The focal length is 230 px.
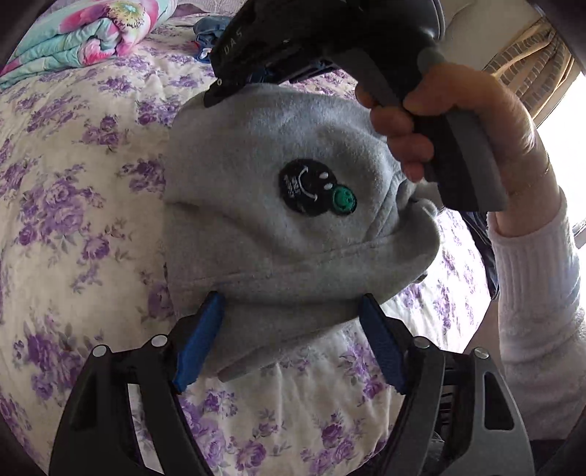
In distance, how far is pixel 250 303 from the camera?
11.4 cm

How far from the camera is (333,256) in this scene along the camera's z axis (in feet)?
0.416

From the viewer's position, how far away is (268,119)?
134 millimetres

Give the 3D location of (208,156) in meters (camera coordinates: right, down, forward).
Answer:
(-0.053, -0.053, 0.129)

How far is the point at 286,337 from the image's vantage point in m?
0.112

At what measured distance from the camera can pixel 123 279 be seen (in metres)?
0.104

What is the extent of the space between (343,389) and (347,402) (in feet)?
0.037

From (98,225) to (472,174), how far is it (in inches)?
8.60

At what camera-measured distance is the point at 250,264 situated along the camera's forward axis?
116 mm

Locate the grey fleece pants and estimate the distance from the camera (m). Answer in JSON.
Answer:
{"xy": [278, 234], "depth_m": 0.120}

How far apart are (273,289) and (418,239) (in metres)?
0.112

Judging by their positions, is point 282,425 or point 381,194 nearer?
point 282,425

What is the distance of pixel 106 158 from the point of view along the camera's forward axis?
130mm

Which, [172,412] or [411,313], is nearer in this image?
[172,412]

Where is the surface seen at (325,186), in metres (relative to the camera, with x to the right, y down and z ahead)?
(0.021, -0.033, 0.134)

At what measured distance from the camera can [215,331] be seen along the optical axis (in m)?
0.100

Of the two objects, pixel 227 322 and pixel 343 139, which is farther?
pixel 343 139

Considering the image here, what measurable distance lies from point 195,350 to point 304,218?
8.9 cm

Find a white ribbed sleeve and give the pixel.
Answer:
(534,293)
